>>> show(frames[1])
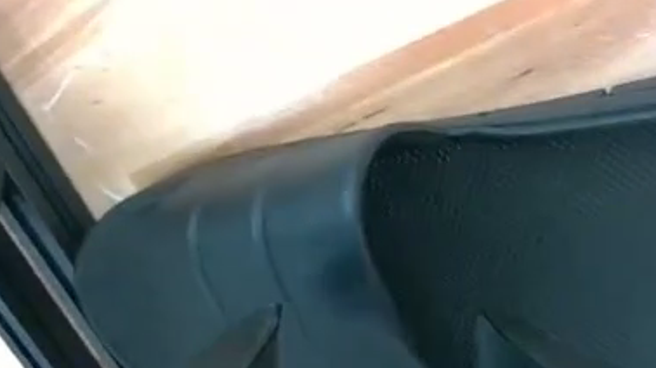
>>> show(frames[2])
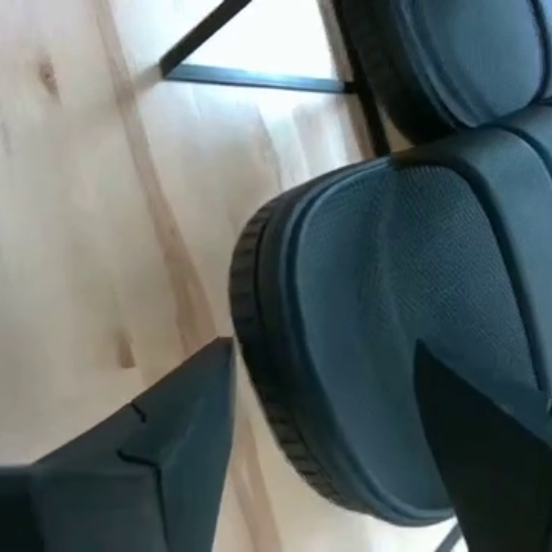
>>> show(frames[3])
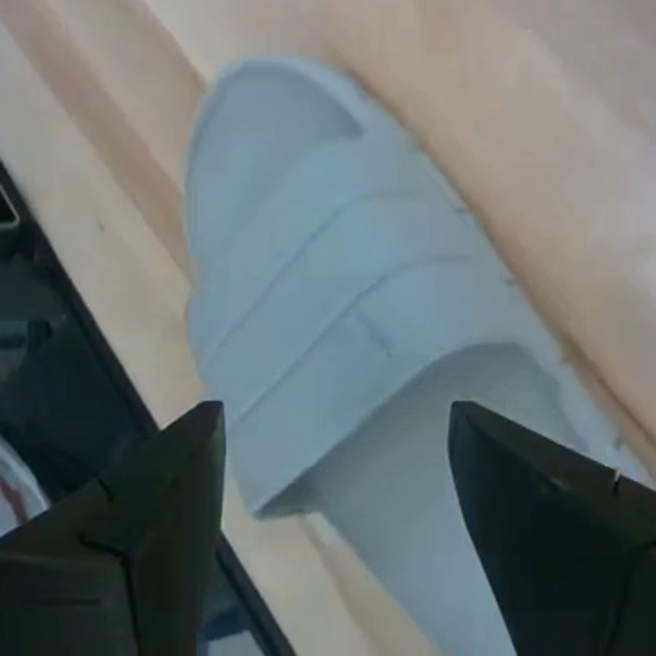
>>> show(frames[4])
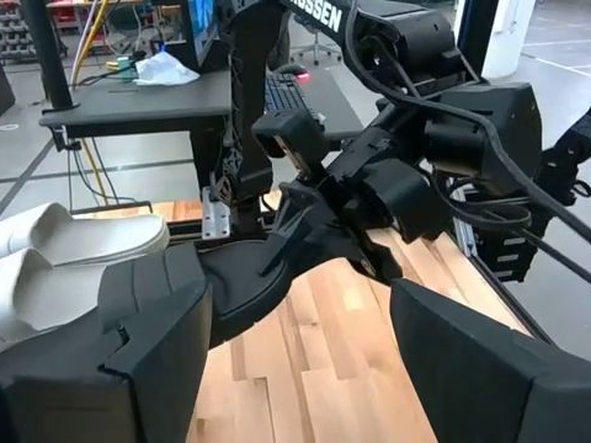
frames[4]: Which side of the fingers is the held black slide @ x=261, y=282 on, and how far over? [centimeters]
1.4 centimetres left
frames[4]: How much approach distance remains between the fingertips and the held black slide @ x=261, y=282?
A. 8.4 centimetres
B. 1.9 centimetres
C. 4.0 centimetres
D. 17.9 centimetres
D. 17.9 centimetres
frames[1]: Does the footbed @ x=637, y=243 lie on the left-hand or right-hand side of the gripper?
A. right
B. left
A. right
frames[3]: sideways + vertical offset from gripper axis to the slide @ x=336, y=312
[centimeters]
0.0 centimetres left / 0.4 centimetres up
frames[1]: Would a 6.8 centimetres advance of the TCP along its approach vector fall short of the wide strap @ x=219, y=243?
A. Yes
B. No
B. No
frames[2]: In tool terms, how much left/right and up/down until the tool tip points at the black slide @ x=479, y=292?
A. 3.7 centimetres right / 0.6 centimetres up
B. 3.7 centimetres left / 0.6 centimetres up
A. 3.7 centimetres right / 0.6 centimetres up
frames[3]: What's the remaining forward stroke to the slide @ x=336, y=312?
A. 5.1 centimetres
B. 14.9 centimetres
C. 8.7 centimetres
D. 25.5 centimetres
A. 5.1 centimetres
